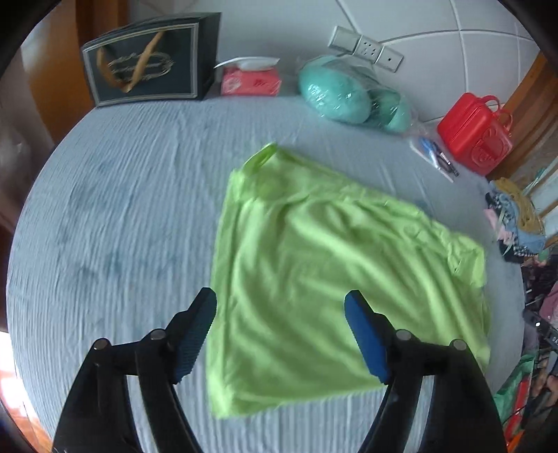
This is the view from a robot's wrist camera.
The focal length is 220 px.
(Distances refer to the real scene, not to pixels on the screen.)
**Question:** Next, the distance between the spot at (180,64) and the spot at (273,342).
**Answer:** roughly 45.1cm

**Question:** What's the z-distance of the spot at (346,327) from the camera?
**Answer:** Somewhere near 22.2cm.

**Question:** Distance of the spot at (180,64) from the lens?
**Answer:** About 26.1cm from the camera.

**Question:** Of the two, the spot at (412,358) and the spot at (286,353), which one is farther back?
**Answer:** I'd go with the spot at (286,353).

**Question:** What is the distance between the spot at (223,145) and the spot at (412,358), measured point to point?
**Answer:** Estimated: 33.4cm.

